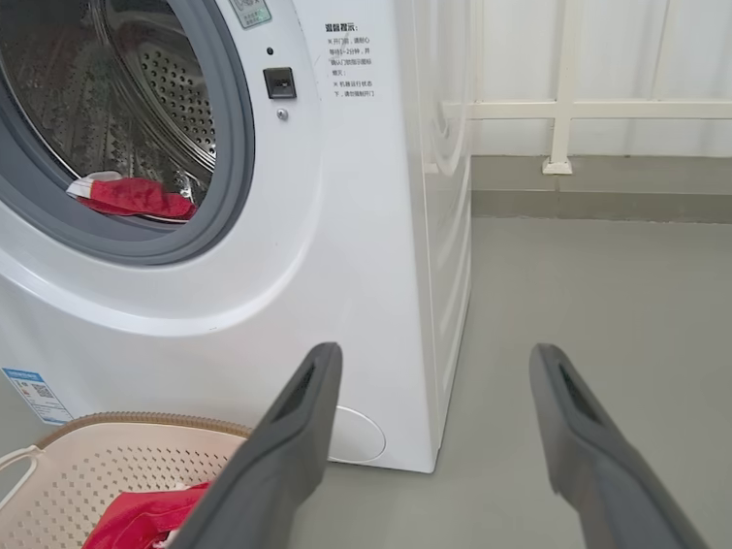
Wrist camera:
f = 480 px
Query: Identify whichever of pixel [227, 513] and pixel [526, 96] lies farther from the camera.
Result: pixel [526, 96]
Query: how far is pixel [222, 391] from pixel [227, 513] in real life
Result: 55.6 cm
Query: Report the depth difference of pixel [222, 391] with respect to pixel [286, 211].
Result: 13.8 cm
Query: Check whether the distance from the camera to pixel [176, 48] exceeds 30 cm. Write 1 for yes and 0 for no.
Result: 1
Query: How far is pixel [248, 59] from where the picture was taken?
Result: 38.9 cm
